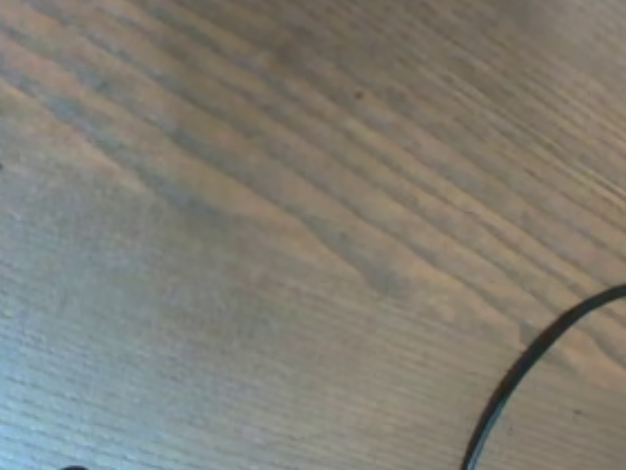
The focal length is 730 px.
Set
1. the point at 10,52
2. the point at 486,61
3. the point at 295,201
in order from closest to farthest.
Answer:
the point at 10,52 → the point at 295,201 → the point at 486,61

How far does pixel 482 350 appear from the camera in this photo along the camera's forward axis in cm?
31.7

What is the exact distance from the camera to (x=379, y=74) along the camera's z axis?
30.1 cm

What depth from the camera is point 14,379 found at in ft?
0.89

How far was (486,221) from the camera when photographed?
12.44 inches

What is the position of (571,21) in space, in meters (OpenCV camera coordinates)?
(0.121, -0.101, 0.325)

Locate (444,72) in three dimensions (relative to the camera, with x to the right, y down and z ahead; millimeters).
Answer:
(57, -70, 309)

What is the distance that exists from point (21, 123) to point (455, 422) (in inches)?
8.08

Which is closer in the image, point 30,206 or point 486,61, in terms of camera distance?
point 30,206

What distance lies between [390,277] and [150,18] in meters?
0.13

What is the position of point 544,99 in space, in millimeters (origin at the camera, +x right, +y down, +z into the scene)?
(107, -63, 323)

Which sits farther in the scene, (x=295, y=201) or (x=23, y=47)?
(x=295, y=201)

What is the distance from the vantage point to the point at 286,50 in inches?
11.47

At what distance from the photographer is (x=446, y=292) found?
1.023ft

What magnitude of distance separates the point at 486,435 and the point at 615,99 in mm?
172

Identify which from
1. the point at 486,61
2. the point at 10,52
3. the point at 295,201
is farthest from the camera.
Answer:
the point at 486,61

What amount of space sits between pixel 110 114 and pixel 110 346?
0.271 ft

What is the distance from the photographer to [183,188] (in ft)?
0.93

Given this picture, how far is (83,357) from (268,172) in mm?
94

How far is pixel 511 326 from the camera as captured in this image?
32.1 cm

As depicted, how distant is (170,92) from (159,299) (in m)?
0.08

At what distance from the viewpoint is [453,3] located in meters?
0.31

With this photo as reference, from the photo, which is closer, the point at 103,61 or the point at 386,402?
the point at 103,61
